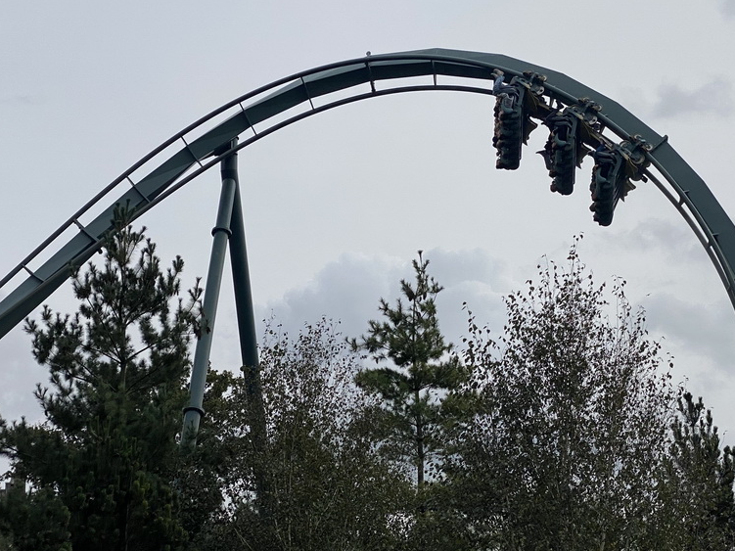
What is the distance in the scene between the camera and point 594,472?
13.9m

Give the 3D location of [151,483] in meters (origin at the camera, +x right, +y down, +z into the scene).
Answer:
(-2.97, 2.86, 14.27)

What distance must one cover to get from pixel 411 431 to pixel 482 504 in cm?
1825

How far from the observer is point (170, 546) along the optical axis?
1426cm

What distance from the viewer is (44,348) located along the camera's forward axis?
619 inches

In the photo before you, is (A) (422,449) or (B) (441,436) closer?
(B) (441,436)

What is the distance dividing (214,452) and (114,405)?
12.0ft

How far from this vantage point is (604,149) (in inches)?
778

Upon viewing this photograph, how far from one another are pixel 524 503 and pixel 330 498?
16.3 feet

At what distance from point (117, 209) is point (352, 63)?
23.7 ft

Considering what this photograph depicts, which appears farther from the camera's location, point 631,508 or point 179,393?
point 179,393

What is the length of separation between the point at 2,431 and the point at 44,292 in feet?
20.5

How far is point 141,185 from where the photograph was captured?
21.9 metres

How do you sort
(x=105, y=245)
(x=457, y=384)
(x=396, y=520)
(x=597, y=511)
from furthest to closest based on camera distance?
(x=457, y=384) > (x=396, y=520) > (x=105, y=245) > (x=597, y=511)

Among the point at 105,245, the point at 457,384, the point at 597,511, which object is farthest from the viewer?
the point at 457,384

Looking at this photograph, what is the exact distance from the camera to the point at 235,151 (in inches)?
886

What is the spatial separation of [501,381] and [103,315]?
20.4 feet

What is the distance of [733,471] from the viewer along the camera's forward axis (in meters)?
17.8

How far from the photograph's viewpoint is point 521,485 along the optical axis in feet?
46.6

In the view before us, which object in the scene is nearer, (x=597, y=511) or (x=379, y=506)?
(x=597, y=511)

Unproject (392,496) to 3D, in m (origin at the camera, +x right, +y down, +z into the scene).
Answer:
(0.48, 4.17, 19.53)

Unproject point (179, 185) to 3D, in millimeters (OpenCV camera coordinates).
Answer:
(-4052, -1943, 22255)

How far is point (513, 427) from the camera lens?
14592mm
